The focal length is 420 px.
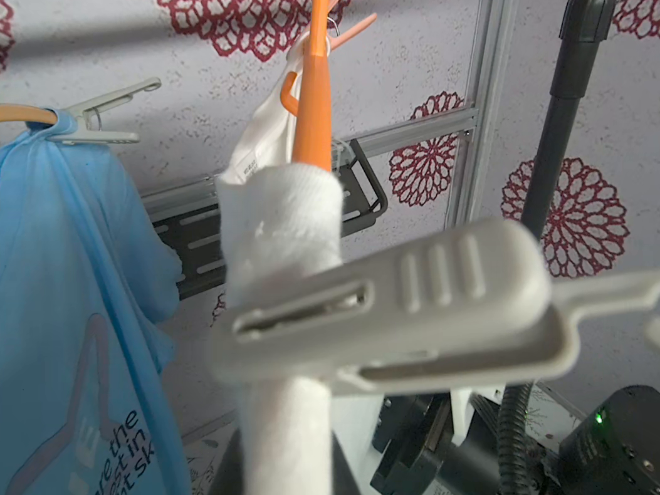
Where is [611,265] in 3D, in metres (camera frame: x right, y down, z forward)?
(0.440, 0.024, 0.713)

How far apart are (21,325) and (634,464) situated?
29.6 centimetres

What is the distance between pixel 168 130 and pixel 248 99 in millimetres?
105

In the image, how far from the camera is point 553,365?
0.062 m

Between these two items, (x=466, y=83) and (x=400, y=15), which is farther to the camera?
(x=466, y=83)

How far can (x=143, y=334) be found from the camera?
1.044ft

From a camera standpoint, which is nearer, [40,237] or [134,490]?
[40,237]

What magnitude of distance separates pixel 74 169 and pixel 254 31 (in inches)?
11.88

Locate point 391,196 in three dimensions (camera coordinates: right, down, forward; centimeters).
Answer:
(10.7, -9.1, 78.4)

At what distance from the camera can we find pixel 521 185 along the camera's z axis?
2.590 feet

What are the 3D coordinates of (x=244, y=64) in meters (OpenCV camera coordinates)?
(-0.106, -0.208, 0.487)

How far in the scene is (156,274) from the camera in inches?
14.33

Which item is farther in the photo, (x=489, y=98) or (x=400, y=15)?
(x=489, y=98)

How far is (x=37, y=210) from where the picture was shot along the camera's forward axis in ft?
0.716

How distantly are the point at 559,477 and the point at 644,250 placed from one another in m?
0.534

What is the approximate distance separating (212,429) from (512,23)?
2.659ft

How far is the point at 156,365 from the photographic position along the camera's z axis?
33.9cm

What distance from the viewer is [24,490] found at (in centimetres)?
19.5

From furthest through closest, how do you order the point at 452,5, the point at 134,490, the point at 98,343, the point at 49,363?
the point at 452,5, the point at 134,490, the point at 98,343, the point at 49,363

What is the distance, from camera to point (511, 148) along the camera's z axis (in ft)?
2.568

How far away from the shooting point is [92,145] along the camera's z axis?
0.274 metres

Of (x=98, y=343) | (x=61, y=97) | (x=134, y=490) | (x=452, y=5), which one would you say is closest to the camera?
(x=98, y=343)

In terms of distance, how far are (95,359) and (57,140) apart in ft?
0.435
